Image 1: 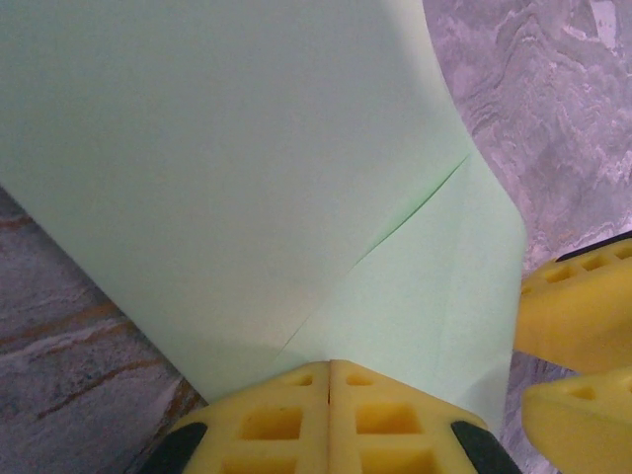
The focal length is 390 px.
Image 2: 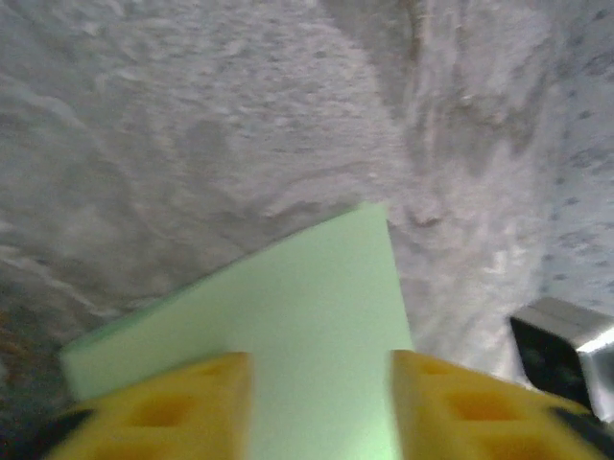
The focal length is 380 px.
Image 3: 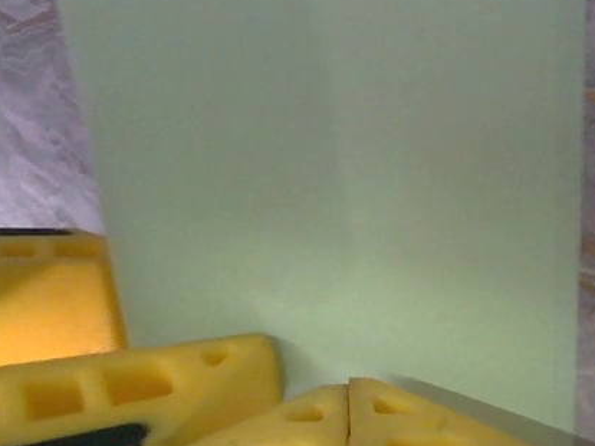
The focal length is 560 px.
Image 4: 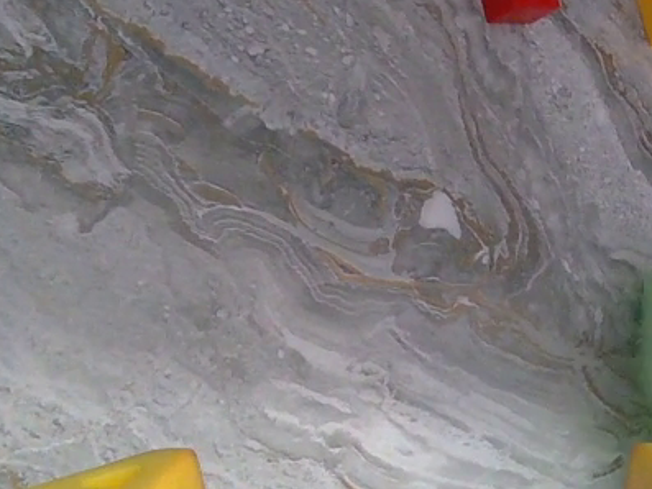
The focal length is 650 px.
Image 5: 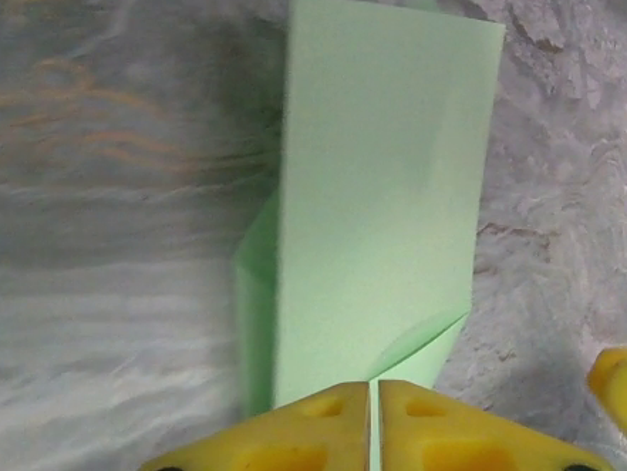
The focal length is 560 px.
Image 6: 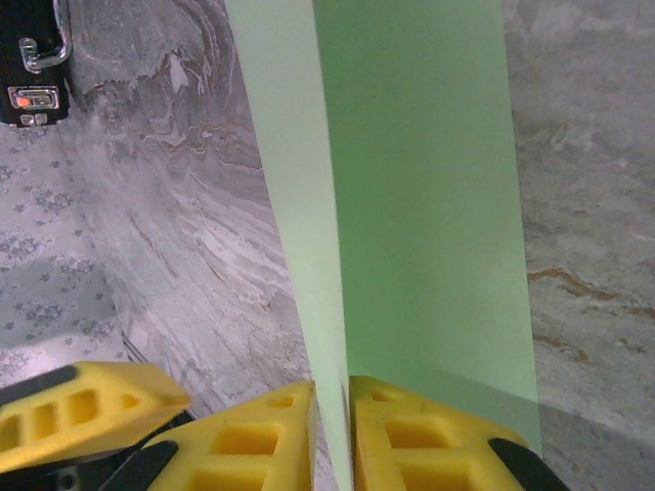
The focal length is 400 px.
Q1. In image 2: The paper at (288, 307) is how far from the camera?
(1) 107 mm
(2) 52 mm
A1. (1) 107 mm

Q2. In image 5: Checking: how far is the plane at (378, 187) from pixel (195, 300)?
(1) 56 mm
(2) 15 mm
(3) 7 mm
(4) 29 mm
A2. (1) 56 mm

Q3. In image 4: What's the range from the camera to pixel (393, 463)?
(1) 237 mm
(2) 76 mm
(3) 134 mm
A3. (1) 237 mm

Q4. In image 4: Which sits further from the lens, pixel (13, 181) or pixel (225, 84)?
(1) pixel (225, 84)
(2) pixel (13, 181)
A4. (1) pixel (225, 84)

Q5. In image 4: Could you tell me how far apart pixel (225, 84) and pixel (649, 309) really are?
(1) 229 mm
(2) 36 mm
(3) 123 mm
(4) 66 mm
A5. (1) 229 mm

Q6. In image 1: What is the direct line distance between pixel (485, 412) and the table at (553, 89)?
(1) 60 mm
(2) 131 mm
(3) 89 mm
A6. (2) 131 mm

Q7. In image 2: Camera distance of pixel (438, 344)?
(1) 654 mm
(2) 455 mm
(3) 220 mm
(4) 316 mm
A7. (3) 220 mm

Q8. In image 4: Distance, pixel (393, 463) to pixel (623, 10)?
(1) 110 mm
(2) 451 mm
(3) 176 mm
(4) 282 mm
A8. (4) 282 mm

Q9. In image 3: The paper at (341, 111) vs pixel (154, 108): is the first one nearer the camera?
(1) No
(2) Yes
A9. (2) Yes

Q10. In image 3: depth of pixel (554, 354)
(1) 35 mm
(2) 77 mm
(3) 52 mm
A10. (2) 77 mm

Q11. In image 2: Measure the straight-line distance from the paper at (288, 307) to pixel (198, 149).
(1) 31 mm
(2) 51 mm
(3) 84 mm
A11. (2) 51 mm

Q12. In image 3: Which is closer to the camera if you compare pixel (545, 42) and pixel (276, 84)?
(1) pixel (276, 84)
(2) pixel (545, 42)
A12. (2) pixel (545, 42)

